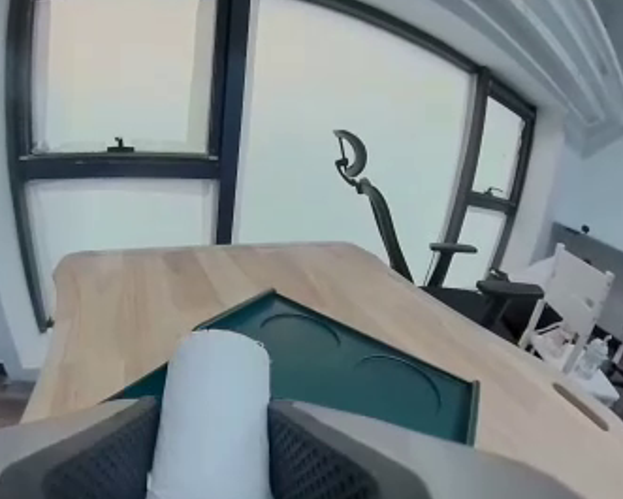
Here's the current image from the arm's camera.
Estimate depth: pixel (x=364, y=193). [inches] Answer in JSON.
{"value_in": 43.0}
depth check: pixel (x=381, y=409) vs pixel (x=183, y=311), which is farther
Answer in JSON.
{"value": "pixel (x=183, y=311)"}
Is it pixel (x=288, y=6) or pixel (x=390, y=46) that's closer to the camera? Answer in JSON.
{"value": "pixel (x=288, y=6)"}
